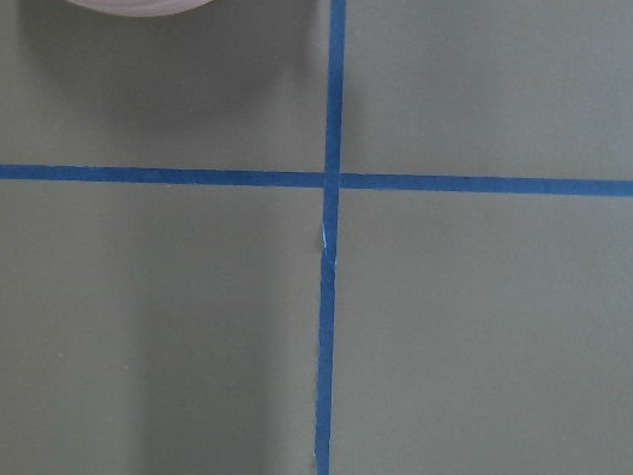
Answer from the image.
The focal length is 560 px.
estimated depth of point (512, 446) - 35.8cm.
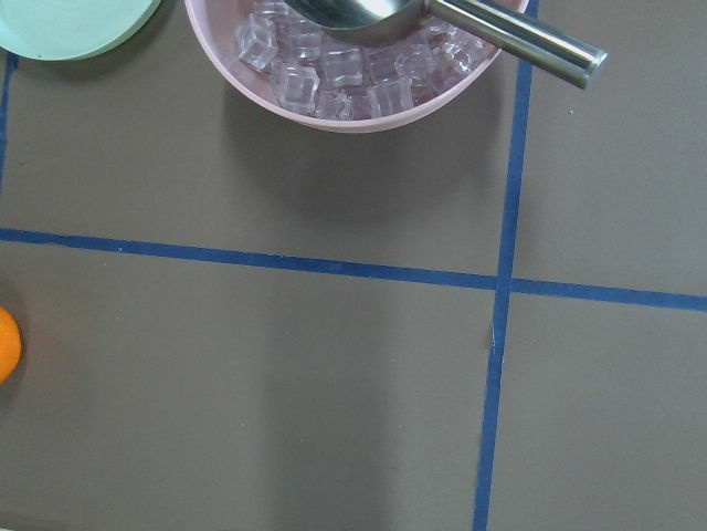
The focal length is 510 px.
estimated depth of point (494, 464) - 35.9cm.
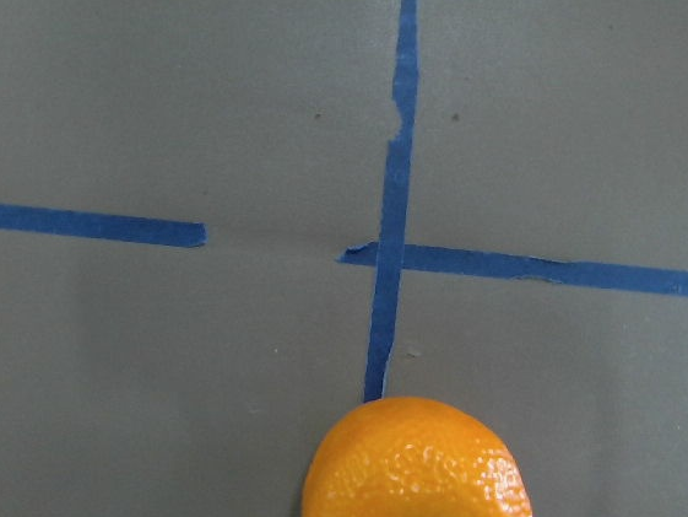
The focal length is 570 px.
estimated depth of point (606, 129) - 23.0cm.
